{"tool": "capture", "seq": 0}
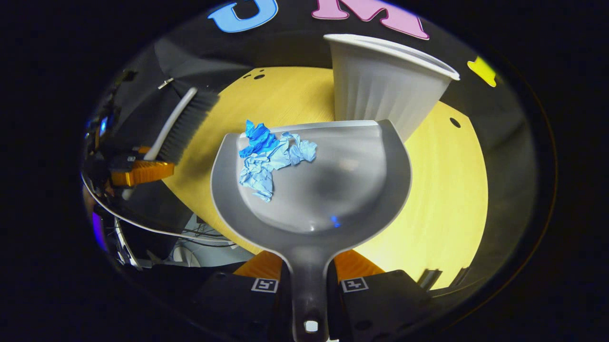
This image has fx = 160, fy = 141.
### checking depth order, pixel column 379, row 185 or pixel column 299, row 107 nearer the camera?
pixel column 379, row 185

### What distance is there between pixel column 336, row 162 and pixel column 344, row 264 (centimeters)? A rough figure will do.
11 cm

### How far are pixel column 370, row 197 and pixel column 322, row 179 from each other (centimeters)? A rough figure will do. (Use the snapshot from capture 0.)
5 cm

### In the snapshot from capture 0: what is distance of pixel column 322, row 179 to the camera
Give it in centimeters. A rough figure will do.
15 cm

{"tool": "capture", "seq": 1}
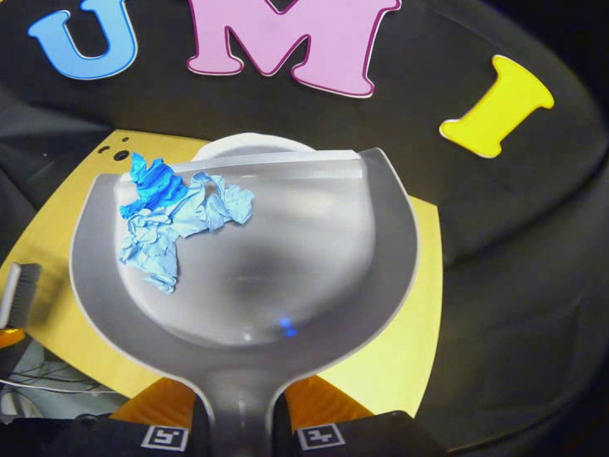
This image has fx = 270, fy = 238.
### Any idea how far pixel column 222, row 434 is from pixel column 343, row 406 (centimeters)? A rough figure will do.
5 cm

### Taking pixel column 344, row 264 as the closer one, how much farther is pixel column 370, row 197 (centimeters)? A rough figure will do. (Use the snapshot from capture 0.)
5 cm

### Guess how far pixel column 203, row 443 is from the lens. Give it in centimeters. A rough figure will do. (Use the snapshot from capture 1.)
5 cm

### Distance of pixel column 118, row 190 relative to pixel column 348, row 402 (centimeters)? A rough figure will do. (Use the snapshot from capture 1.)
20 cm

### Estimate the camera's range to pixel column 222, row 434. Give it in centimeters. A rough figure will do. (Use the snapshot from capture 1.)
6 cm

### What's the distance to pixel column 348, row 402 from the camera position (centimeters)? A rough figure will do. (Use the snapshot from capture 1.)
8 cm

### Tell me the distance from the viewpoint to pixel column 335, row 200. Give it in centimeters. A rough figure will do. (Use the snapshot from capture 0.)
14 cm

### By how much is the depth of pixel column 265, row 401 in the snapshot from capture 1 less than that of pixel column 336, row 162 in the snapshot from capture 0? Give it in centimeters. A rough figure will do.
7 cm

